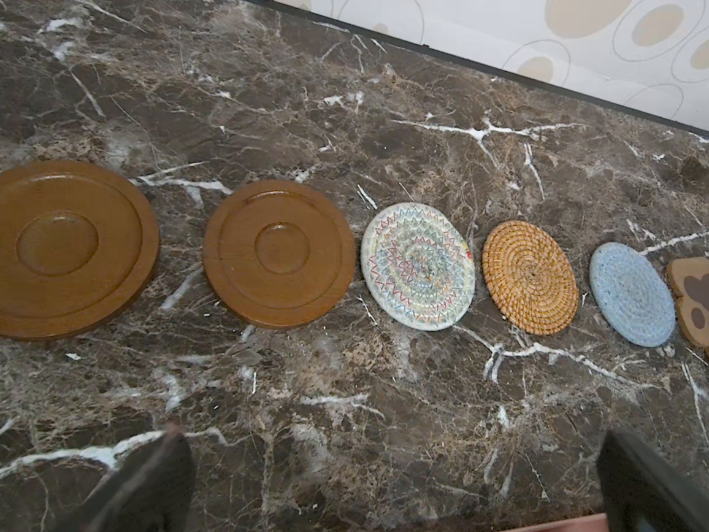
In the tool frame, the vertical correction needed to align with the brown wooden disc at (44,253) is 3.9 cm down.
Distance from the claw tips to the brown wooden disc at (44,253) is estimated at 26.6 cm.
